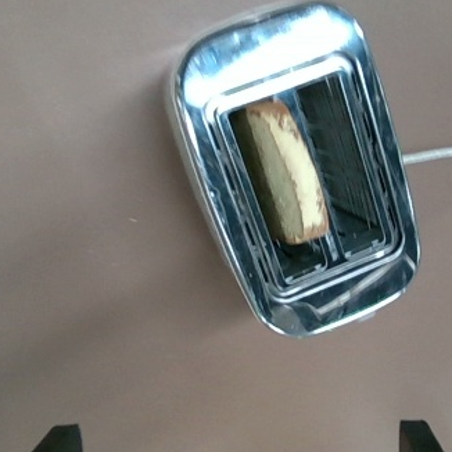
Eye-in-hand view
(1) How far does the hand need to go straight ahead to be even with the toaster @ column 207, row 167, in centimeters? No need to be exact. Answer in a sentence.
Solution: The forward offset of the toaster @ column 207, row 167 from the gripper's fingertips along the gripper's pointing direction is 23 centimeters.
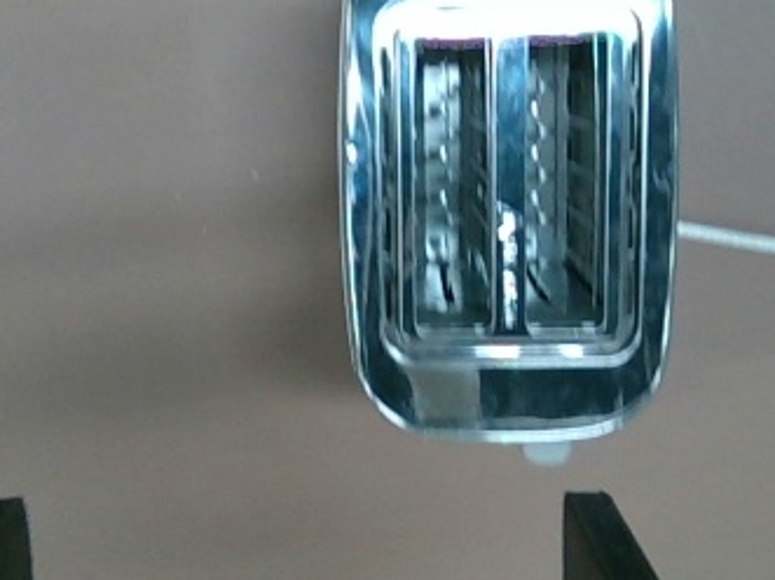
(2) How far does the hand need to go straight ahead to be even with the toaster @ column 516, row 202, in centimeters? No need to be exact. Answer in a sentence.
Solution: The forward offset of the toaster @ column 516, row 202 from the gripper's fingertips along the gripper's pointing direction is 26 centimeters.
